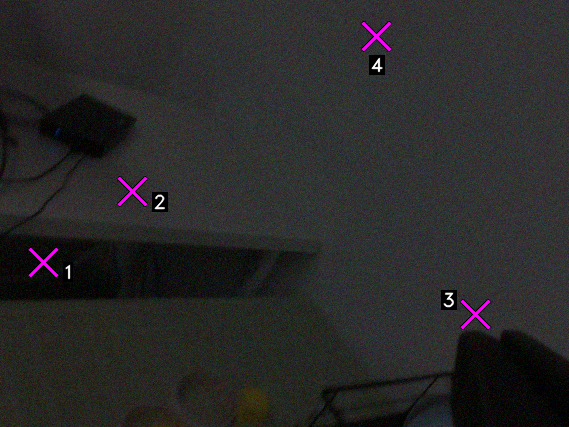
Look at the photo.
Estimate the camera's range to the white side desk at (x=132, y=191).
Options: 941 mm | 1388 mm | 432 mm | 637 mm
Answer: 941 mm
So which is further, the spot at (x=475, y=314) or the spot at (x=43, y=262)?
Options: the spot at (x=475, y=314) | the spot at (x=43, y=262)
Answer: the spot at (x=43, y=262)
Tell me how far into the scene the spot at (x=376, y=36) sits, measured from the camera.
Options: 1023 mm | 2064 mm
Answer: 1023 mm
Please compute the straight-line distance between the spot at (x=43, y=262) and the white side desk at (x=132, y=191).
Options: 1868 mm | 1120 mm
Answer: 1120 mm
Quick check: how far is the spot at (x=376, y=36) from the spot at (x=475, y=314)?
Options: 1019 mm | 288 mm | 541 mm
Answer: 541 mm
